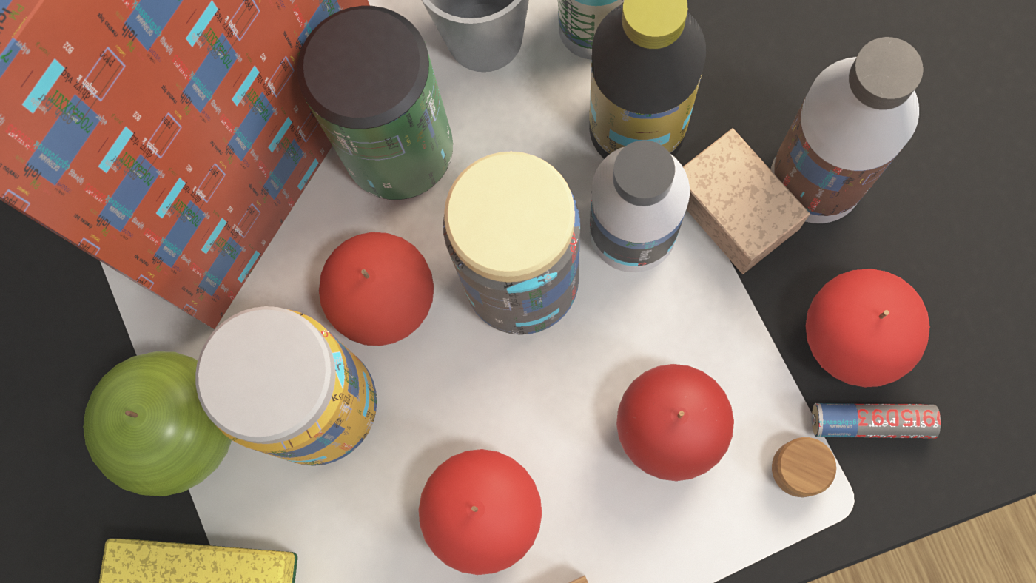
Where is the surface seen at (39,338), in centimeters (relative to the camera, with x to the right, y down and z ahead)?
(-28.0, 2.8, 65.3)

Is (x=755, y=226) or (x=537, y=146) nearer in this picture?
(x=755, y=226)

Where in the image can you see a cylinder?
[804,467]

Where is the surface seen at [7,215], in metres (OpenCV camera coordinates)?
(-0.308, -0.046, 0.672)

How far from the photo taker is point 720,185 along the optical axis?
621 millimetres

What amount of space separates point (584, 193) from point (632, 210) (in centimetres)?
10.0

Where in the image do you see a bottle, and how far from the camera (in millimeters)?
(637, 206), 557 millimeters

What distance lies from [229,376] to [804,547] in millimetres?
318

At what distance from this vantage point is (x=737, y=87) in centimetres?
66.8

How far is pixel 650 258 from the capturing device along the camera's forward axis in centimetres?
61.8

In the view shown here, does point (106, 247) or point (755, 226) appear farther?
point (755, 226)

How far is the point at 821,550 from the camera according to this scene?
60.5 cm

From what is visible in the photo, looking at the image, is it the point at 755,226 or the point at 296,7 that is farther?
the point at 755,226

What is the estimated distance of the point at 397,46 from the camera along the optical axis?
0.55 metres

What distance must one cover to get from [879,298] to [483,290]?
20.7cm

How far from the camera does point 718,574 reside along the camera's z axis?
1.982 feet

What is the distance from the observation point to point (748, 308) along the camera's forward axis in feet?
2.09

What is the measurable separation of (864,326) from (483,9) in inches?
11.68

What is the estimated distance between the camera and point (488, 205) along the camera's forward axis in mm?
516
